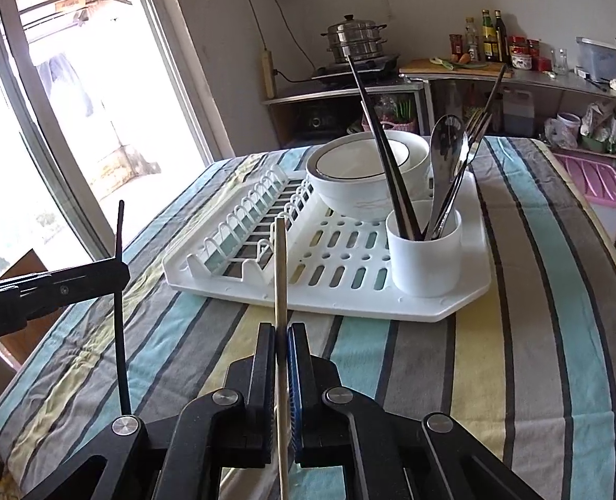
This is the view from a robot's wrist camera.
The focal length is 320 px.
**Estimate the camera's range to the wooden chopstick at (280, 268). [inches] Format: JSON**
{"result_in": 5.0}

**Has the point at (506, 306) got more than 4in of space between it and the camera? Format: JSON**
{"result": true}

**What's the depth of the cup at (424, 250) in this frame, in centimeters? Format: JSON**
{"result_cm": 24.1}

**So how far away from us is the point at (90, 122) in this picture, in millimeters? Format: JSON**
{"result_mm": 2151}

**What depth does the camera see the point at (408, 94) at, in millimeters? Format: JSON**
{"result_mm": 1121}

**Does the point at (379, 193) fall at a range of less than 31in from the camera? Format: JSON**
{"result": true}

